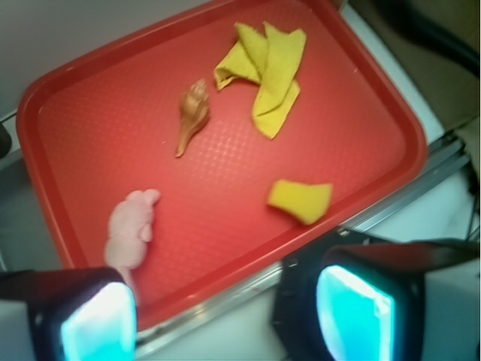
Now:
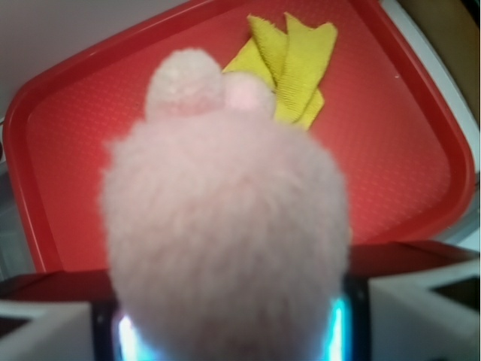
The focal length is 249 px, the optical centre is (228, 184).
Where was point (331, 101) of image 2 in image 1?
[305, 90]
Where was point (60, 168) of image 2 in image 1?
[73, 153]
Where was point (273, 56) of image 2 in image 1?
[256, 55]
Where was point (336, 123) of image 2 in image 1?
[310, 107]
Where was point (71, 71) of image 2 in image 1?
[80, 69]
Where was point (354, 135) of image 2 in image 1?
[325, 116]
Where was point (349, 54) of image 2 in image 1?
[316, 53]
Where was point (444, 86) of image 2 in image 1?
[395, 78]
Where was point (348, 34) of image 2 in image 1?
[315, 38]
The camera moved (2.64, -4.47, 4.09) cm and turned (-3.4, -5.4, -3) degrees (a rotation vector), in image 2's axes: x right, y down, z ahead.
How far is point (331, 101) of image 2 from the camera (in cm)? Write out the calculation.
Same point in image 1: (305, 90)
Lens distortion: small
Without the rotation = (305, 90) rotated by (3.4, 5.4, 3) degrees = (339, 74)
Disparity in y = 74 - 101 = -27 px
Pixels from centre = 74 - 184 = -110 px
Depth = (focal length × move down - pixels from centre × move ahead) / disparity = (249 × (-4.47) - (-110) × 4.09) / (-27) = (-1113.03 - (-449.9)) / (-27) = -663.13 / (-27) = 24.6 cm
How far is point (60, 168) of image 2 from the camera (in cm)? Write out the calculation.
Same point in image 1: (73, 153)
Lens distortion: too large to triangulate
Estimated depth ≈ 25.3 cm
